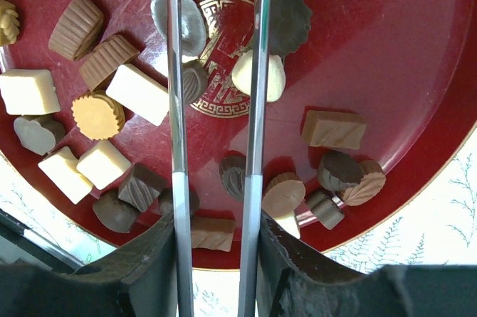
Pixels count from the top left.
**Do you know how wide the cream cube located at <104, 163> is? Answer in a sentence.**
It's about 27mm across.

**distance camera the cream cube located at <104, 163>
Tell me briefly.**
Close to 204mm.

